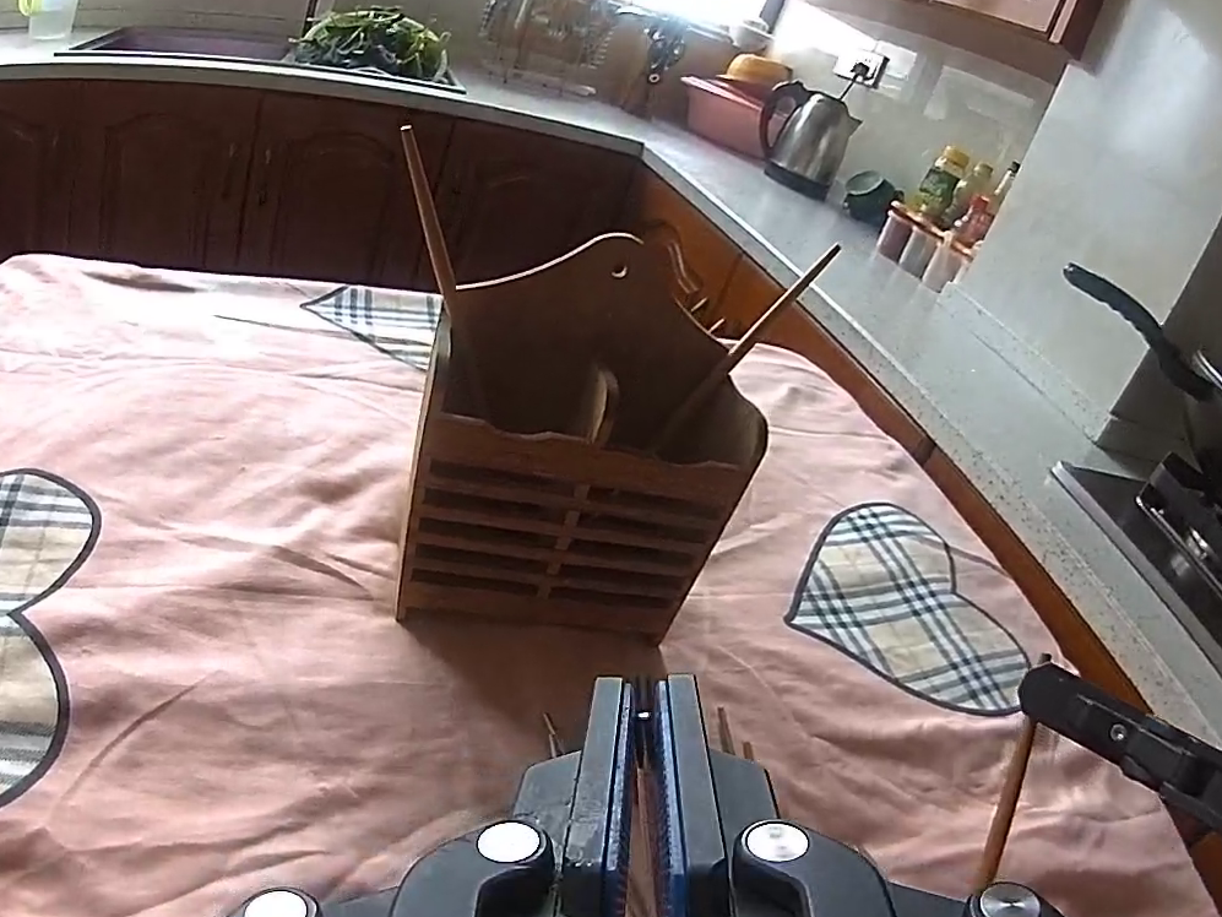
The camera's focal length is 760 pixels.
what sideways direction should the soft pink cloth at x=259, y=731 move in to be centred in the image horizontally? Answer: Right.
For a robot that picked up the soft pink cloth at x=259, y=731, which way would it carry it to reach the slatted wooden utensil caddy at x=546, y=510, left or right in the frame? Answer: Right.
Would the gripper, opening to 300 mm, be too small for the slatted wooden utensil caddy at x=546, y=510? Return a boolean. Answer: False
Answer up or down. In the frame, which way is the slatted wooden utensil caddy at x=546, y=510 from the soft pink cloth at x=259, y=731? Answer: Up.
